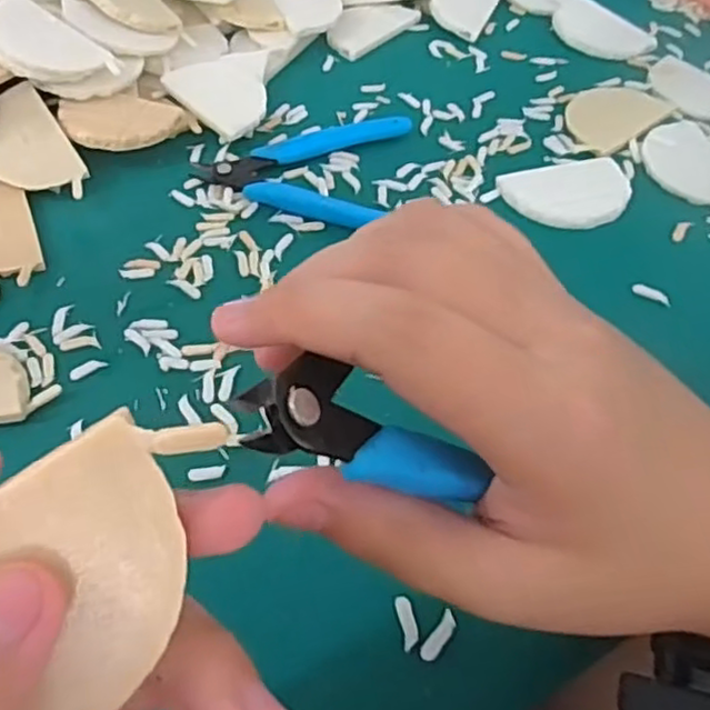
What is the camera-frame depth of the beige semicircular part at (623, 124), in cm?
43.4
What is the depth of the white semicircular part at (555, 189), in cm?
39.1
